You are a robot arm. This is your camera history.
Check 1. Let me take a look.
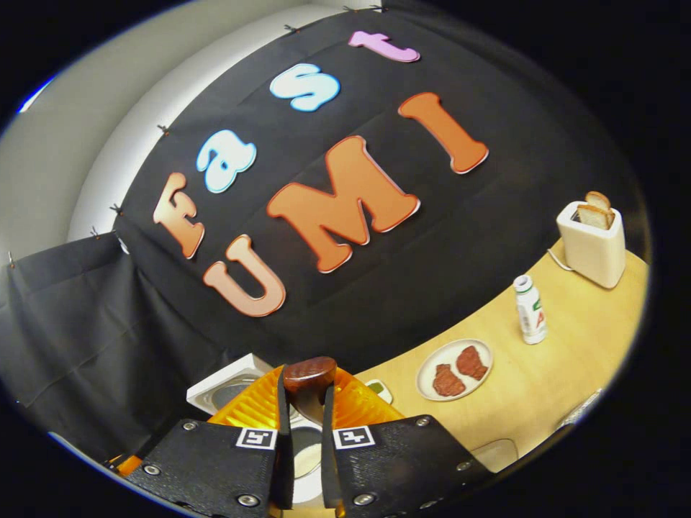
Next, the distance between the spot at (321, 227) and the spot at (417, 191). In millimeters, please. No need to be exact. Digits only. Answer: 311
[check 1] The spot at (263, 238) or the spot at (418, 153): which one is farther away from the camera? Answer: spot at (263, 238)
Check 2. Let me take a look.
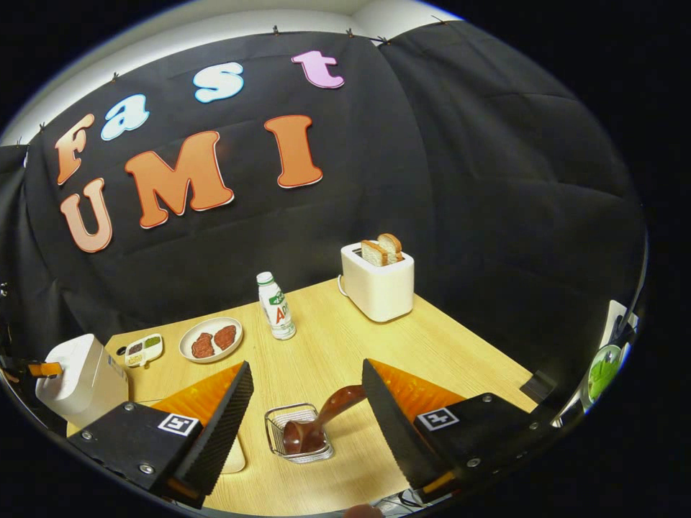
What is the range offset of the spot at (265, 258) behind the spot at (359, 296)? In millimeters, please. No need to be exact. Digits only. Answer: 216
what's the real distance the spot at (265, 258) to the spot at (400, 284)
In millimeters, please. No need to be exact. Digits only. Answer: 510
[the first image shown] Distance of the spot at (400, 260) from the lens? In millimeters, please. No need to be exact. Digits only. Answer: 682
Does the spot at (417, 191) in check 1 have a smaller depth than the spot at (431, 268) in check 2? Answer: Yes.
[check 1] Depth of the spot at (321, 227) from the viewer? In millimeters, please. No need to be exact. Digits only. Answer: 674
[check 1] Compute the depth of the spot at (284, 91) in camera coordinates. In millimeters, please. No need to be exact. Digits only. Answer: 541
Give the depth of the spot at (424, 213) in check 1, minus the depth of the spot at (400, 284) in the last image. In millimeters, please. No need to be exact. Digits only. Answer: 138
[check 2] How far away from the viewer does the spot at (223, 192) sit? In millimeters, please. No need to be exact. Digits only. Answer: 655
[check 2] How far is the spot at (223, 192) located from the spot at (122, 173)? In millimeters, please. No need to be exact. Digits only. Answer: 427
